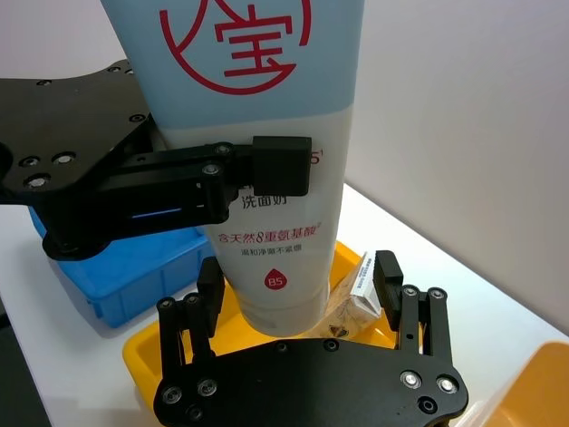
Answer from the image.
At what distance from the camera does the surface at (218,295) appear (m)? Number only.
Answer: 0.159
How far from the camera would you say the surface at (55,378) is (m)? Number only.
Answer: 0.330
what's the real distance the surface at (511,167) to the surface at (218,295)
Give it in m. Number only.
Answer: 0.408
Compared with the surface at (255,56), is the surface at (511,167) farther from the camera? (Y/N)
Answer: Y.
